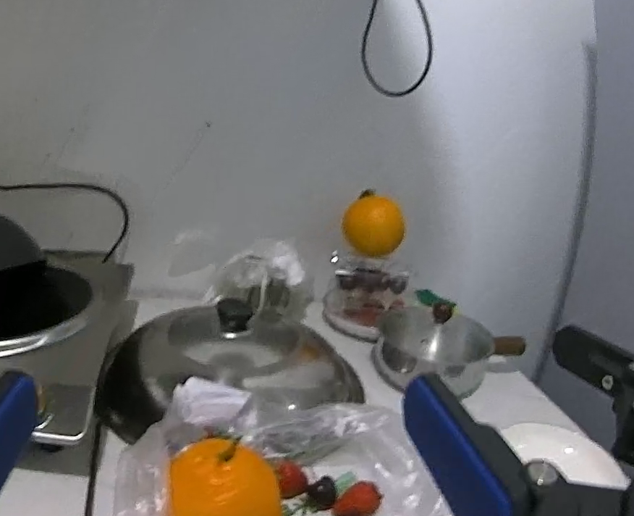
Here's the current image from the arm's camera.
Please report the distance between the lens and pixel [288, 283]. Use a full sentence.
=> The depth at pixel [288, 283] is 64.3 cm.
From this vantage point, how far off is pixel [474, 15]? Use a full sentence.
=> Pixel [474, 15] has a depth from the camera of 74.4 cm.
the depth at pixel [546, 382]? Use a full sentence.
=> The image puts pixel [546, 382] at a depth of 73.9 cm.
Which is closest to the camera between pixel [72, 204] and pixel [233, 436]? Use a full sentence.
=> Measured from the camera, the closer of pixel [72, 204] and pixel [233, 436] is pixel [233, 436].
